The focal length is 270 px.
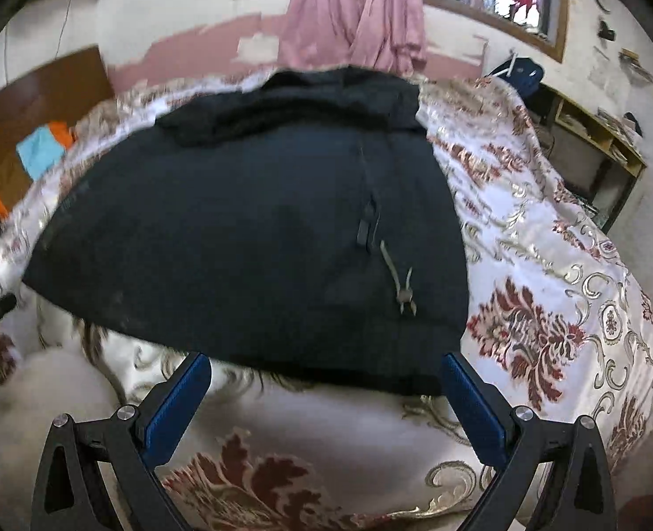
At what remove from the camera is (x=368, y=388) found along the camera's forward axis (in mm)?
167

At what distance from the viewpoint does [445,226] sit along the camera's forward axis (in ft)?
0.800

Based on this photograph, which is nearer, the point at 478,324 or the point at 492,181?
the point at 478,324

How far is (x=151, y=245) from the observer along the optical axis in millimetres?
209

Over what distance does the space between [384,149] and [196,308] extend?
0.282 meters

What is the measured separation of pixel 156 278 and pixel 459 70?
155.6 cm

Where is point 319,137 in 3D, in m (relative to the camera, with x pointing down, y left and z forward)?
(-0.162, 0.008, 0.317)

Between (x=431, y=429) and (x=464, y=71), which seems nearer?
(x=431, y=429)

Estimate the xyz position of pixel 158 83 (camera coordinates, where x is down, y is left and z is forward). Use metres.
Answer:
(-1.092, 0.977, 1.094)

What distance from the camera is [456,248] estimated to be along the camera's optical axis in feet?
0.757

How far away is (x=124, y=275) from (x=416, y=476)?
27.8cm

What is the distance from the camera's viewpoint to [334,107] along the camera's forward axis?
34.5 centimetres

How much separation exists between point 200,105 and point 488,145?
2.449ft

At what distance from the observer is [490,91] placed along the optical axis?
2.726ft

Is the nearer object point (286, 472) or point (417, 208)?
point (286, 472)

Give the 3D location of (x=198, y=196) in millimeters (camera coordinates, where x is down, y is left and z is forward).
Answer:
(-70, 126, 243)

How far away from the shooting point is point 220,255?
0.662 ft

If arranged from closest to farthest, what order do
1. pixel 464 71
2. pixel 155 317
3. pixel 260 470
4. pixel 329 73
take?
pixel 260 470 → pixel 155 317 → pixel 329 73 → pixel 464 71

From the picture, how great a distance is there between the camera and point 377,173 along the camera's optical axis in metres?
0.274

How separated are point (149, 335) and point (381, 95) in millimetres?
463

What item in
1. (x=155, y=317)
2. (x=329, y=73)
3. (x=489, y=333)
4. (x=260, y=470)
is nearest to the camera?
(x=260, y=470)

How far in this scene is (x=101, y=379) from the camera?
5.60 inches

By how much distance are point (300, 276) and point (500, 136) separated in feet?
3.055
